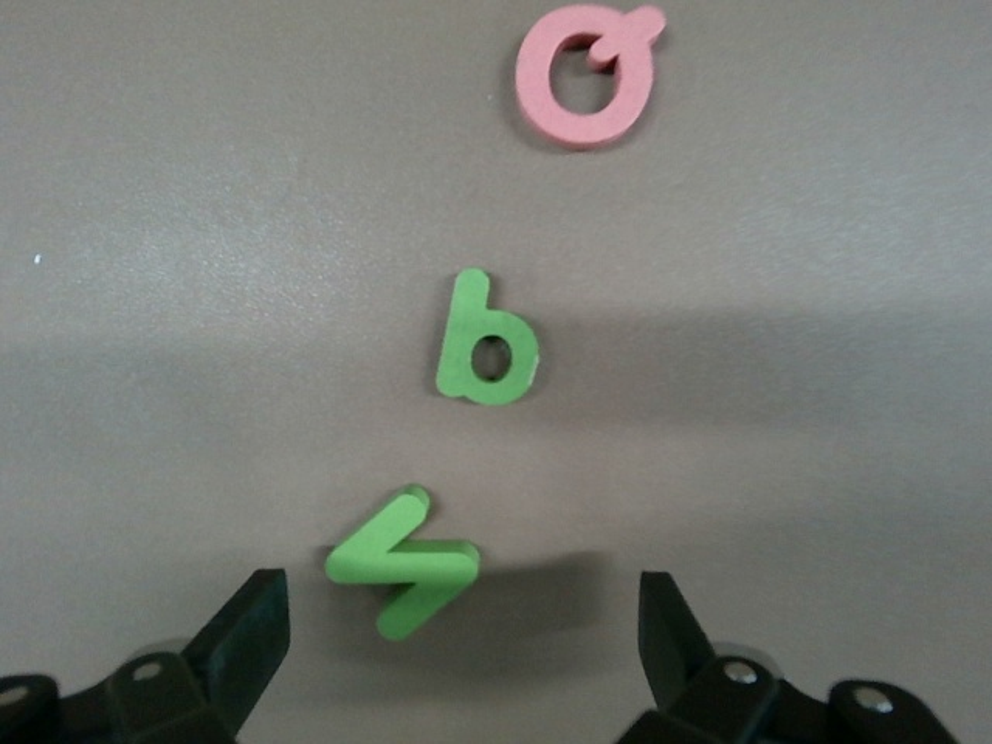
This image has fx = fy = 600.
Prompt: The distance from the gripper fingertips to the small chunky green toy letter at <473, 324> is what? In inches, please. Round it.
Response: ~3 in

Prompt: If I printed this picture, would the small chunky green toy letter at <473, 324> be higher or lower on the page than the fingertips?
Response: higher

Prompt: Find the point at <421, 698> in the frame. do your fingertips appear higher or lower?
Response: higher

